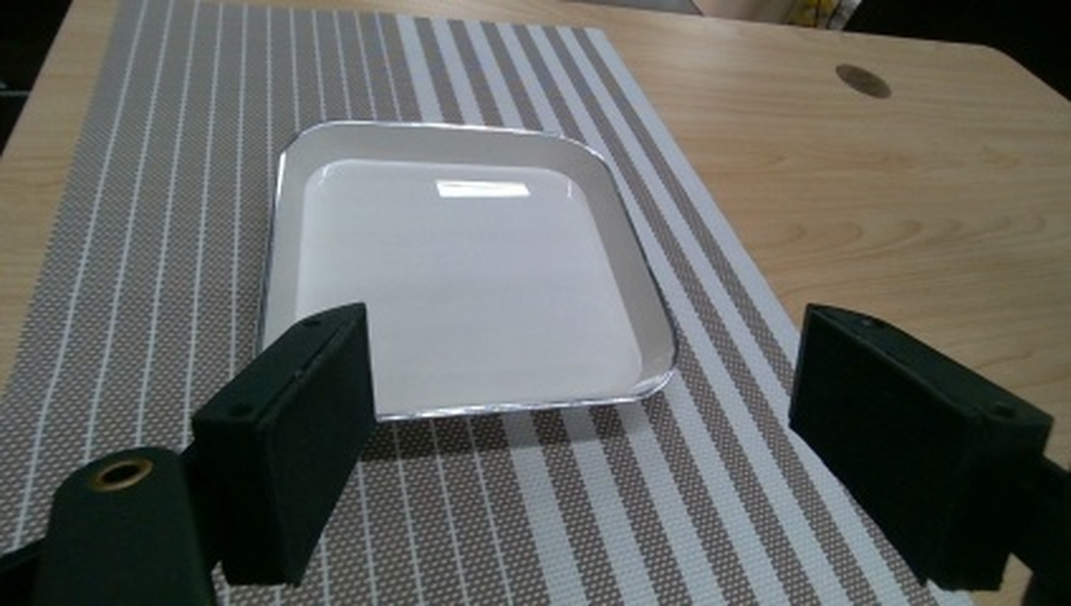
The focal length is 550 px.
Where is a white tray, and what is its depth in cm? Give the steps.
Location: (460, 296)
Edge pixels: (269, 271), (647, 271)
Apparent size = 647 − 269 = 378 px
Physical size ≈ 15.4 cm
Distance = focal length × physical size / apparent size = 550 × 15.4 / 378 = 22.4 cm
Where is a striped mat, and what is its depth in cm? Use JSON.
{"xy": [162, 190], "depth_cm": 22.7}
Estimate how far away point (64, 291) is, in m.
0.19
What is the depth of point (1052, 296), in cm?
32.1
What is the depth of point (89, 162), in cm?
22.7
